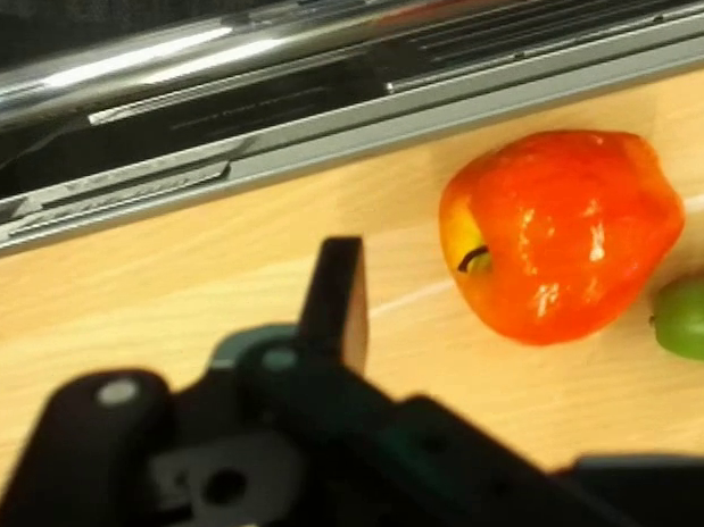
The spot at (79, 267) sits 34.0 cm from the camera.
From where the picture was taken, the red apple seen at (557, 241) is about 26.5 cm away.
As the crow flies, the spot at (458, 508) to the red apple seen at (557, 241) is 19.8 cm.
The segment joining the spot at (57, 19) and the spot at (624, 318) has a length of 97.6 cm.
From the lens, the spot at (624, 318) is about 34.4 cm away.
The distance between the lens and the spot at (470, 383) is 35.2 cm.
Taking the spot at (458, 508) as the reference, the spot at (57, 19) is farther away by 104.5 cm.
